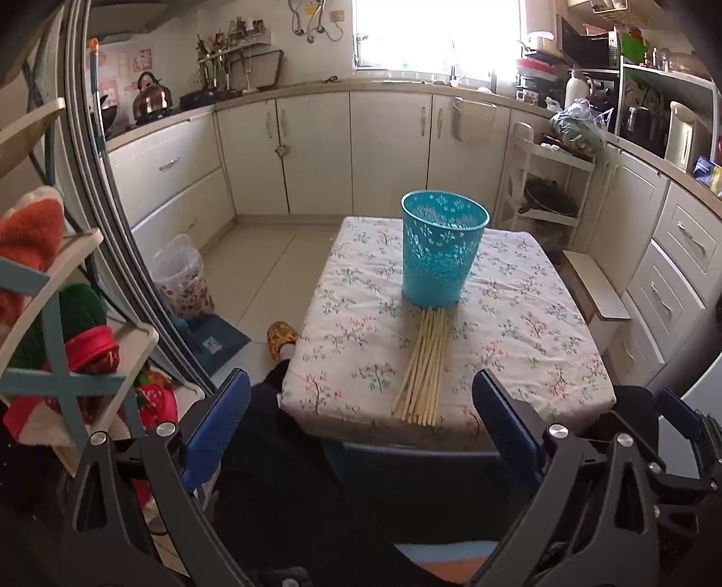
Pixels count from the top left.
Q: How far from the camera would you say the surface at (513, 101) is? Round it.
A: about 88 cm
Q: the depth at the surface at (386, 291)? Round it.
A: about 48 cm
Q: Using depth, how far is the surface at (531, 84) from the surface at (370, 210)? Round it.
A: about 129 cm
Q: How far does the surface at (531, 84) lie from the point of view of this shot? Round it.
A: about 104 cm
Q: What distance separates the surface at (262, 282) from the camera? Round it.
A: about 119 cm
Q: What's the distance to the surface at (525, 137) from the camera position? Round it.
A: about 84 cm
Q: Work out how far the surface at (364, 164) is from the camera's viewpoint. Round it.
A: about 125 cm
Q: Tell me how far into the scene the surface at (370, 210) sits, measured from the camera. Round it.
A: about 142 cm
